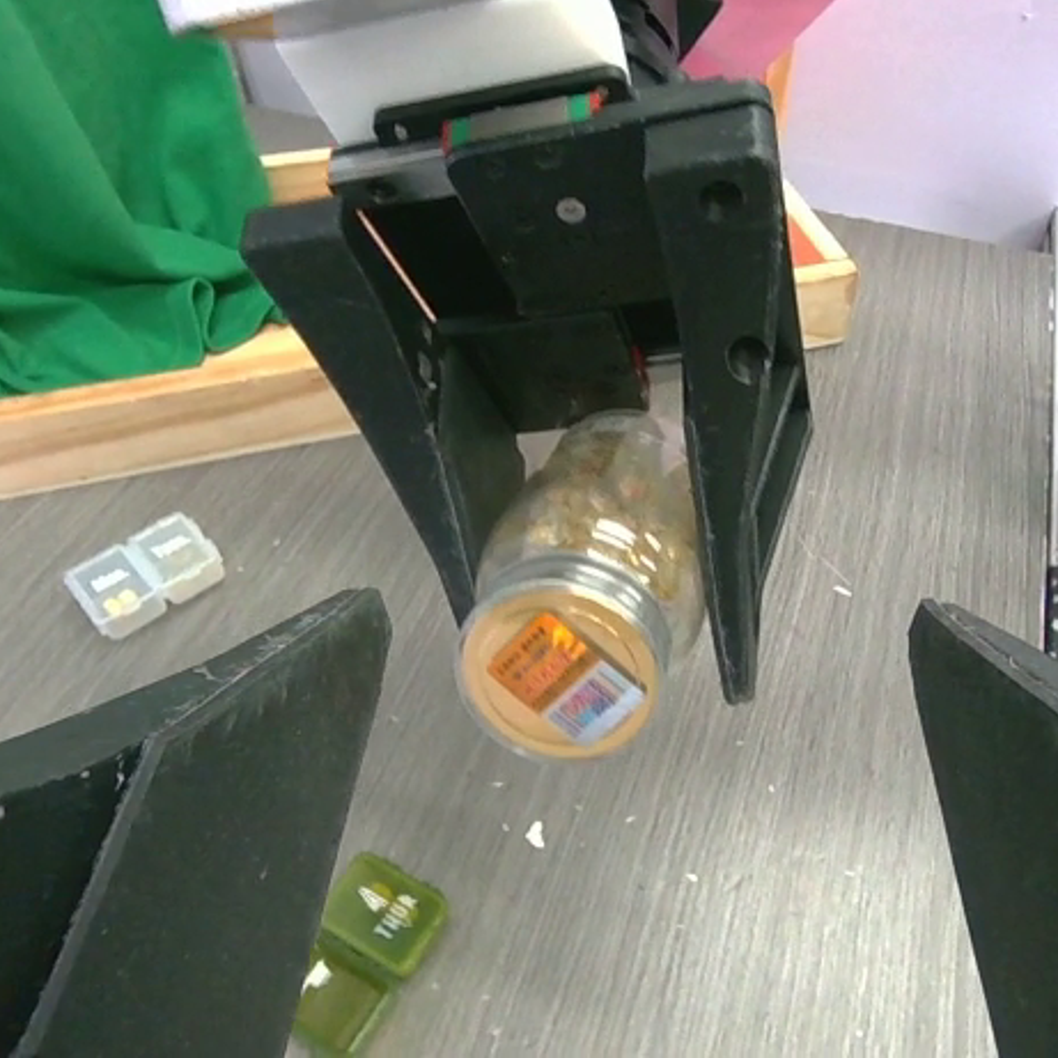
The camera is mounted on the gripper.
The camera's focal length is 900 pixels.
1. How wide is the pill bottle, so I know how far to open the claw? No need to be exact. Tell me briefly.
Probably around 5 cm.
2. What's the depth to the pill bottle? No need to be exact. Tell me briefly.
Approximately 16 cm.
